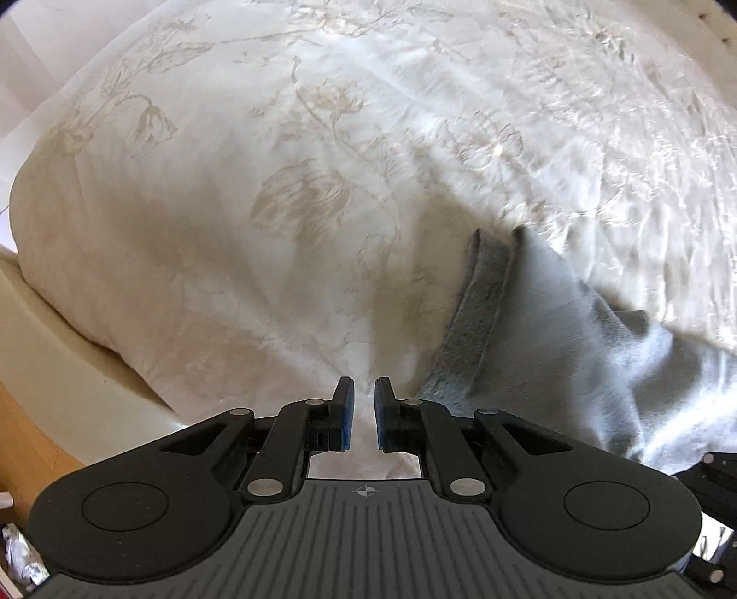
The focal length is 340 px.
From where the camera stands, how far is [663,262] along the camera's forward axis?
0.764 feet

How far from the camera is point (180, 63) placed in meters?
0.20

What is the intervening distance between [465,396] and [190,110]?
0.27 m

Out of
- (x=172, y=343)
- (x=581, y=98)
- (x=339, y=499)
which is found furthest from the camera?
(x=581, y=98)

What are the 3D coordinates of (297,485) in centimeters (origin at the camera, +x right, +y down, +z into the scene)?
(-1.5, 3.6, 6.2)

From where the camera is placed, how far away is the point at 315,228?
0.653 ft

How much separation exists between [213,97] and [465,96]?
0.20 m

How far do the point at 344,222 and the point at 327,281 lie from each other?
0.04 metres

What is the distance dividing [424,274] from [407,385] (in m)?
0.07

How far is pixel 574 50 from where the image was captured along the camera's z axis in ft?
0.96

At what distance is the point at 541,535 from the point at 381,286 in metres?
0.17

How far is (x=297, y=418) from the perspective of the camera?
9.0 cm

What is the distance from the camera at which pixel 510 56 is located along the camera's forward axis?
0.860 feet

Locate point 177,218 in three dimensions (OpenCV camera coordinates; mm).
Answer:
(-124, -60, 190)

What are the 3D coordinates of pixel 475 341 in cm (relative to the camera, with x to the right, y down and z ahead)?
(6.3, 1.8, 19.9)

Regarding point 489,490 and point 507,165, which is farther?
point 507,165

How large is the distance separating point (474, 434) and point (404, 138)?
8.00 inches

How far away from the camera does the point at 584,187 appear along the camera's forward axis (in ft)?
0.76

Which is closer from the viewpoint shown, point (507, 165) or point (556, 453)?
point (556, 453)

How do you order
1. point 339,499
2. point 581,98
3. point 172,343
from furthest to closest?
point 581,98, point 172,343, point 339,499

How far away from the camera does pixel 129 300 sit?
18.7 cm

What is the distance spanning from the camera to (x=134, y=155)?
0.19 meters

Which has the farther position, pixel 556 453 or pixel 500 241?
pixel 500 241
